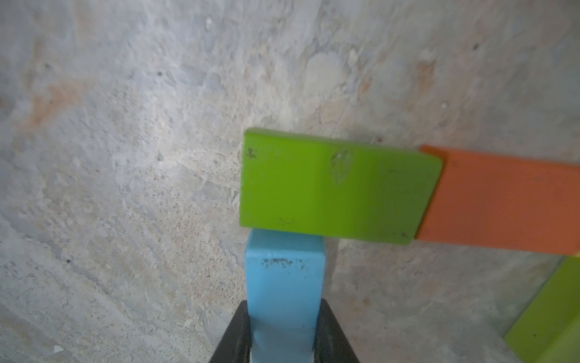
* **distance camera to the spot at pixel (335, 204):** 6.6 centimetres
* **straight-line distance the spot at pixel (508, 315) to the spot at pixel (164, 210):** 18.9 centimetres
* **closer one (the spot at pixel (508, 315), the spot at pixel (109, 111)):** the spot at pixel (109, 111)
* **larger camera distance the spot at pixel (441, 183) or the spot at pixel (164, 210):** the spot at pixel (164, 210)
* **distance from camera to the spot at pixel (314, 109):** 7.3 centimetres
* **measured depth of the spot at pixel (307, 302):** 7.9 centimetres
